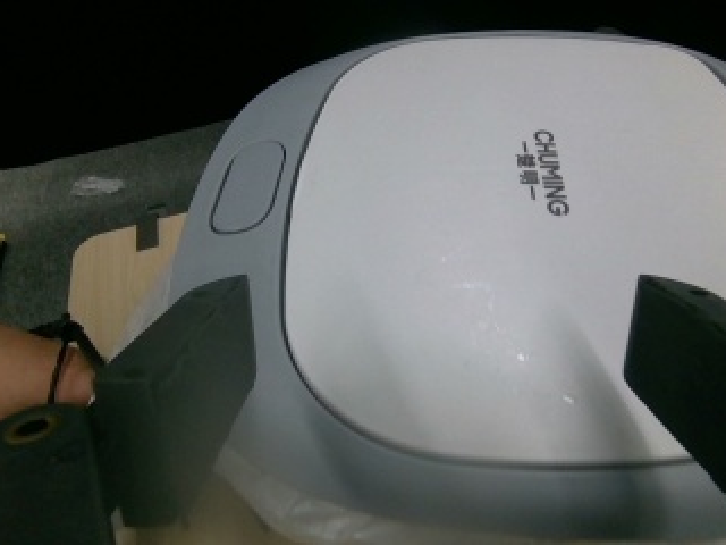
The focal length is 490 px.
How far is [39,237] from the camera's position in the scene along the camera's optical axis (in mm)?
1430

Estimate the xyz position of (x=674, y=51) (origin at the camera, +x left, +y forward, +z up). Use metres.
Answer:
(-0.121, 0.182, 0.086)

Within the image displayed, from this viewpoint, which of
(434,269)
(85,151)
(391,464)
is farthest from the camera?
(85,151)

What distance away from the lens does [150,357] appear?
0.230 feet

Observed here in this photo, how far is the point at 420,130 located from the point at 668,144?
0.08m

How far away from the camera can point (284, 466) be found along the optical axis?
0.378ft

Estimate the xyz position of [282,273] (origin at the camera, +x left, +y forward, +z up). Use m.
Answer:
(0.022, 0.140, 0.000)

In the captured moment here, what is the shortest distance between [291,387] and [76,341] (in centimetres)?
22.9

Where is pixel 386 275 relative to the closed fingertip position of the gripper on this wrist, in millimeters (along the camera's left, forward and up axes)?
(10, 22, 5)

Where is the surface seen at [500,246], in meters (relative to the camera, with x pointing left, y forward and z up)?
(-0.038, 0.135, 0.007)

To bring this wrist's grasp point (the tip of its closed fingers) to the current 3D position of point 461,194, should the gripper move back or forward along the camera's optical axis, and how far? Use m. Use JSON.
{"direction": "forward", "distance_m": 0.036}

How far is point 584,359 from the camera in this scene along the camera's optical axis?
0.11 meters

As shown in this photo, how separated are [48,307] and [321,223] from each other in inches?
54.20

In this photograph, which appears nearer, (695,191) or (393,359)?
(393,359)

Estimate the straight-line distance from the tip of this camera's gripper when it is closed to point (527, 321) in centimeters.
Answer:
2.7

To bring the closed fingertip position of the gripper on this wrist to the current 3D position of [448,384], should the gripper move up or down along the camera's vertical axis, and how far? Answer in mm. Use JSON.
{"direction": "down", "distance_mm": 20}

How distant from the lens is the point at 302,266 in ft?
0.46

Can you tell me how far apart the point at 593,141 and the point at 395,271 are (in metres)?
0.08

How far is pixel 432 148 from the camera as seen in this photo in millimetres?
162

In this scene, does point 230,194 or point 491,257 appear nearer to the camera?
point 491,257

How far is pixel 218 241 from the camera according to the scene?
0.497ft

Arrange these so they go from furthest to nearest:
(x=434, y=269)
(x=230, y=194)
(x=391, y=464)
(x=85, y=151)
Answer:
(x=85, y=151) > (x=230, y=194) > (x=434, y=269) > (x=391, y=464)

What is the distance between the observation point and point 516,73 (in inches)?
7.21

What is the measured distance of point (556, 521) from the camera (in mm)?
101

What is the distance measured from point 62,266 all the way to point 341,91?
1.41m

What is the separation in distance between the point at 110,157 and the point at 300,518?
1.73 metres
